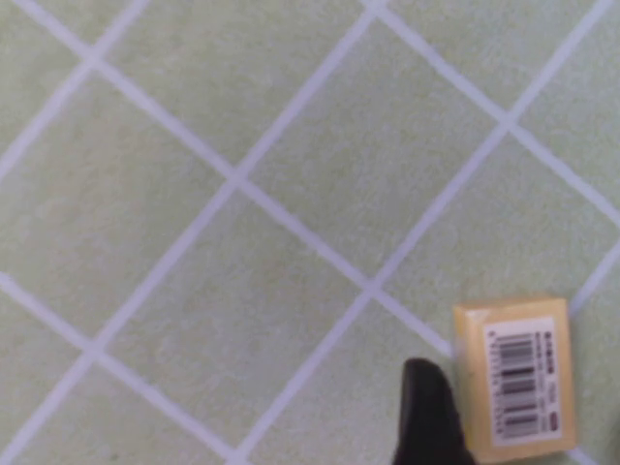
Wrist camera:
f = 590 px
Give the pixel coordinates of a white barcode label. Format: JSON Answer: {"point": [523, 382]}
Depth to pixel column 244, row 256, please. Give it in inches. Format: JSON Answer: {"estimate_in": 5.3}
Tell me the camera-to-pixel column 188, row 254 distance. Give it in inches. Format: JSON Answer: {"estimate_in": 5.3}
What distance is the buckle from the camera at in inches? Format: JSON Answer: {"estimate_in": null}
